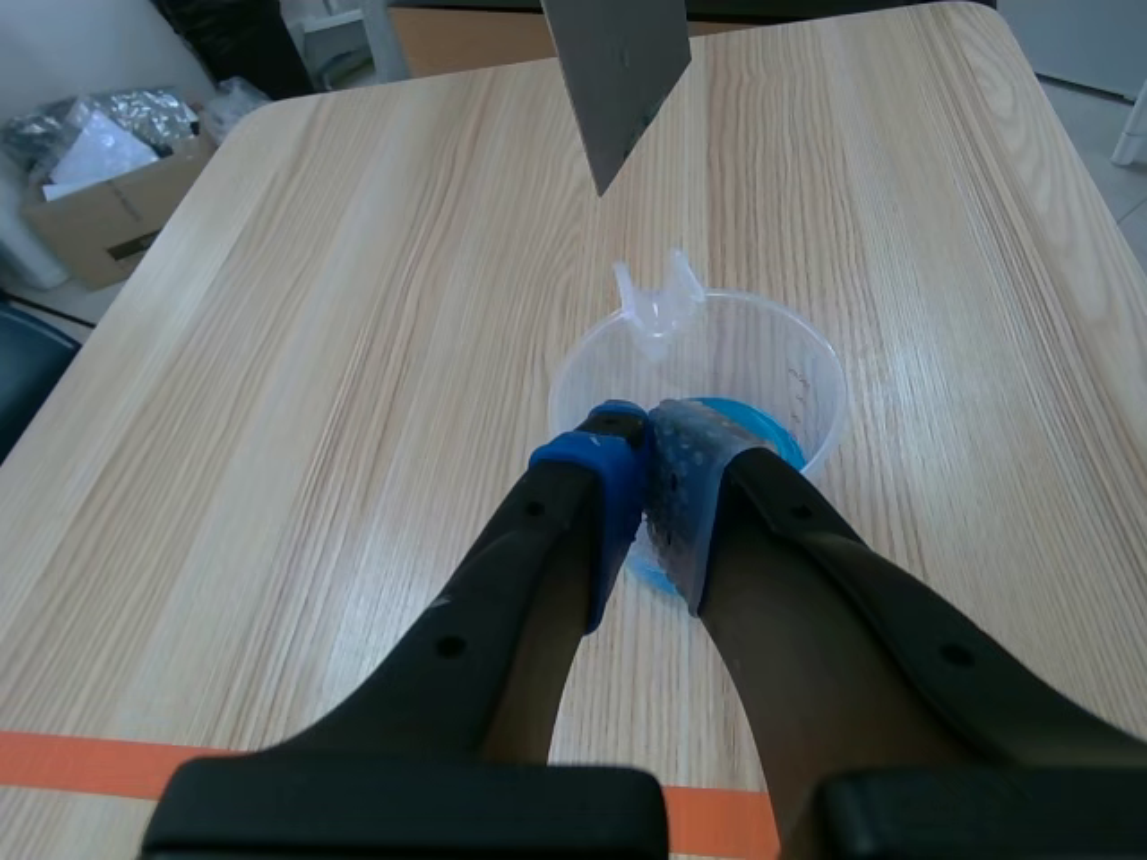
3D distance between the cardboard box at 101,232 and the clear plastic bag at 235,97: 19.6 inches
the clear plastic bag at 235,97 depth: 73.0 inches
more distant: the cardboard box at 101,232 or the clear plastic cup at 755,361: the cardboard box
